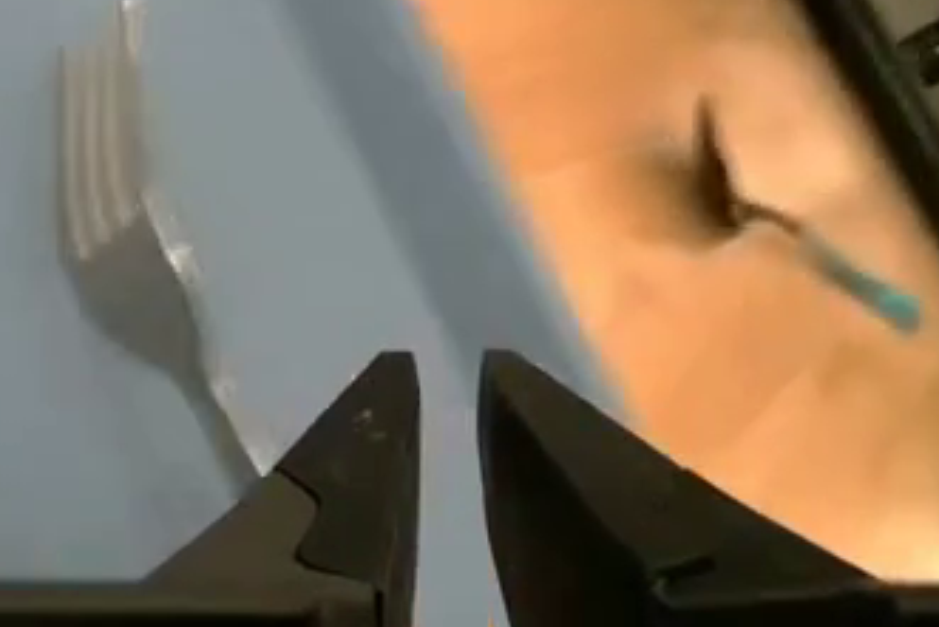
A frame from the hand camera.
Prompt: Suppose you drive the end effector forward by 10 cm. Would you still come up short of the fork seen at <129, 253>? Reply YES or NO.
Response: NO

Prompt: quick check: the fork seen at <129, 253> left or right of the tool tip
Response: left

